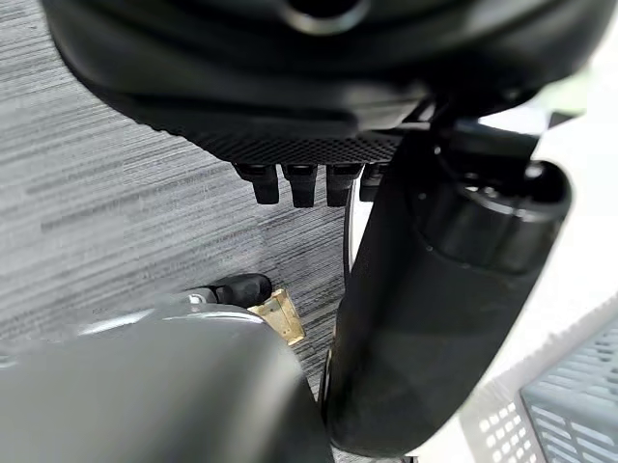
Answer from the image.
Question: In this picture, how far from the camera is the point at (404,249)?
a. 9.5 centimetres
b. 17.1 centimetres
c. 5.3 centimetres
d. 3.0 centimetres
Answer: c.

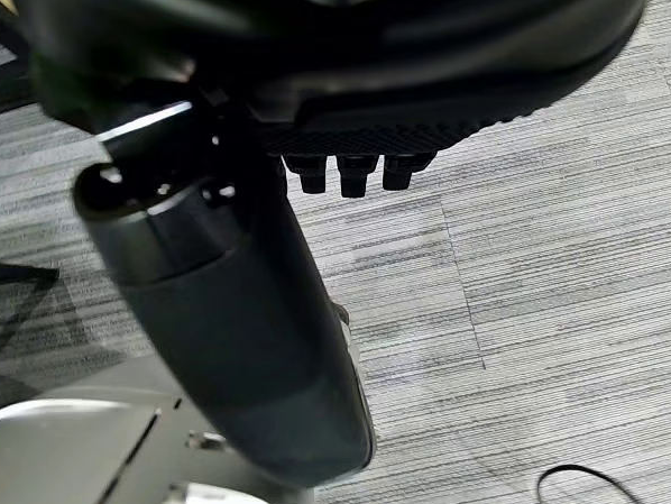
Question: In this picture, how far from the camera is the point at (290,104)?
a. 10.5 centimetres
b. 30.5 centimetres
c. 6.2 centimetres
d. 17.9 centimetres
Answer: c.

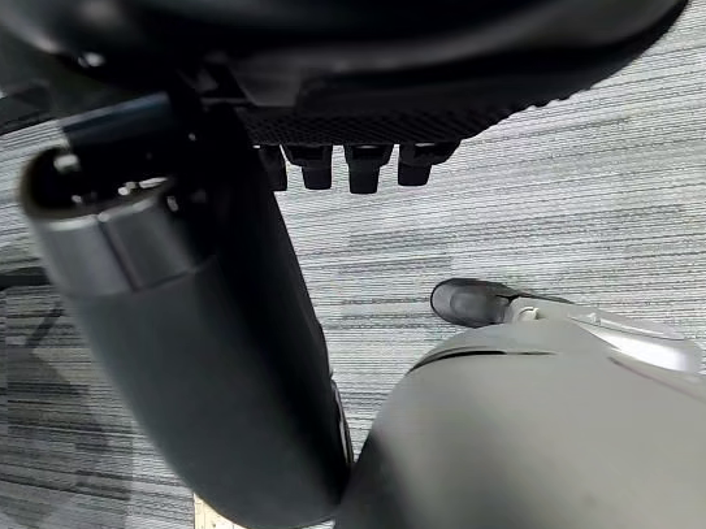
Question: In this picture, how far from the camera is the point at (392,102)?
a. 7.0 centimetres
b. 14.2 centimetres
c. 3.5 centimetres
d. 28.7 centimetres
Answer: a.

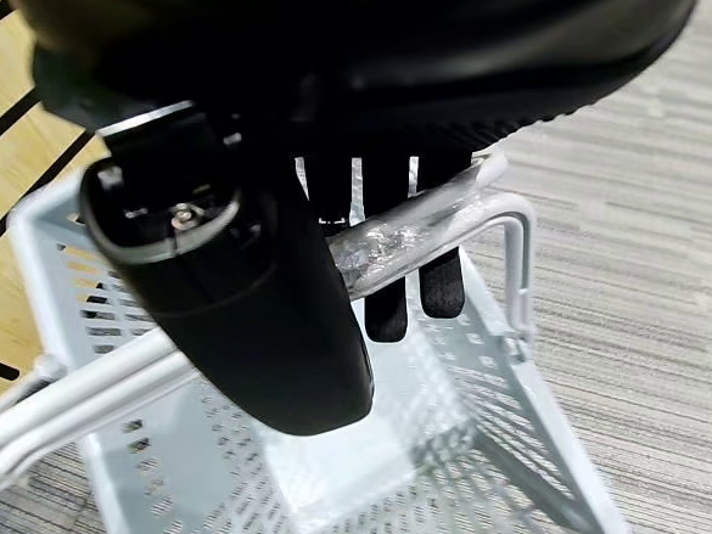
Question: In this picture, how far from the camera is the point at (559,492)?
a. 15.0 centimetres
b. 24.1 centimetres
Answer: b.

